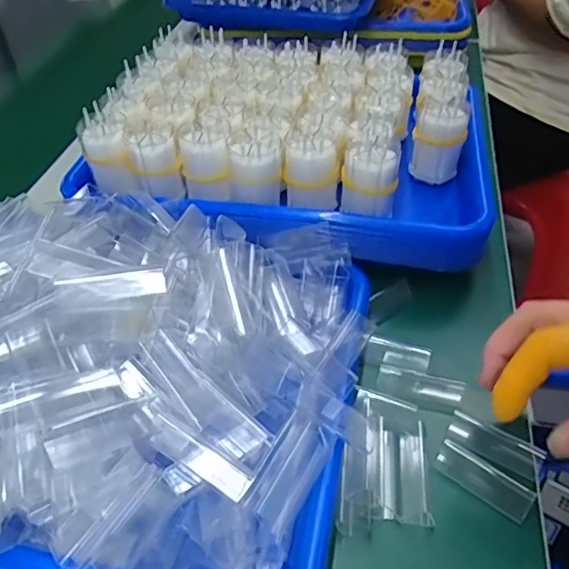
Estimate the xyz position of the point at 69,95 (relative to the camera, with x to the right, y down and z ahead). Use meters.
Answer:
(-0.815, -0.717, 2.082)

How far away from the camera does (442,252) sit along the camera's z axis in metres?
0.396

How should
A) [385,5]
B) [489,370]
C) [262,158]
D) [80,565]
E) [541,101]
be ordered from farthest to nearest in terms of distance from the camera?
[541,101] → [385,5] → [262,158] → [489,370] → [80,565]

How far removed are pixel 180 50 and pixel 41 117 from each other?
1.803 meters

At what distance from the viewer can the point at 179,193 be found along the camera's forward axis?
440 mm

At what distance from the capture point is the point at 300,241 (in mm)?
403

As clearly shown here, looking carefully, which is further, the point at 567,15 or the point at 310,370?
the point at 567,15

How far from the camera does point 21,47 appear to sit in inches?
78.18

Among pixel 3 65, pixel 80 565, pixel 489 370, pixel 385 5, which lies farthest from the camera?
pixel 3 65

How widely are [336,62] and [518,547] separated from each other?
41.3 cm

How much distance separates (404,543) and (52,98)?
218.8 cm

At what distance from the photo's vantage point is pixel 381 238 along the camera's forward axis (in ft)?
1.299

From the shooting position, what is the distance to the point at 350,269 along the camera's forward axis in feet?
1.304

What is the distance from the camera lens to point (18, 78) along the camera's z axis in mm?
2020

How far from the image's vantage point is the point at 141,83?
47.8 cm

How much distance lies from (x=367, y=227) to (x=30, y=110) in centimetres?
205.6

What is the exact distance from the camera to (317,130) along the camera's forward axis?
16.51 inches

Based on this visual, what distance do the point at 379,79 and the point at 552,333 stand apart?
0.300m

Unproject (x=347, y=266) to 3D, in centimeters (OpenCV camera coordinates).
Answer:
(4.6, -1.3, 39.8)

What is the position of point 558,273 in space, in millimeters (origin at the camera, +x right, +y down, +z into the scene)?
(679, -28, 1359)

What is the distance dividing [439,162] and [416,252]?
0.329ft

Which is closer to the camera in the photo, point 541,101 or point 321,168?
point 321,168

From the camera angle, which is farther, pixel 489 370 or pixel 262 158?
pixel 262 158
